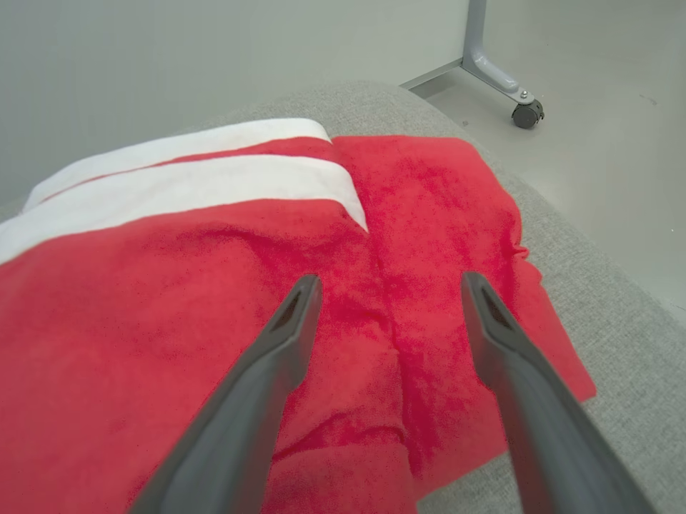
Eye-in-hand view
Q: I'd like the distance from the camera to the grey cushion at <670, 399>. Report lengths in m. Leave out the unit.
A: 0.119
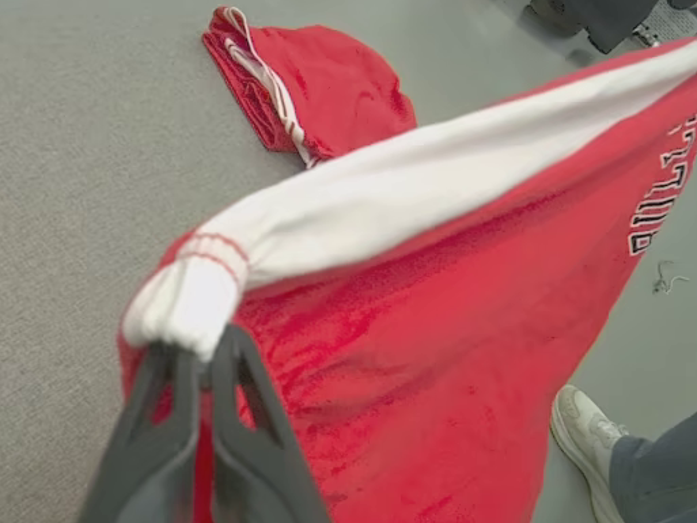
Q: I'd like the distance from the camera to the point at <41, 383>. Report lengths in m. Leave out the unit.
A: 0.329
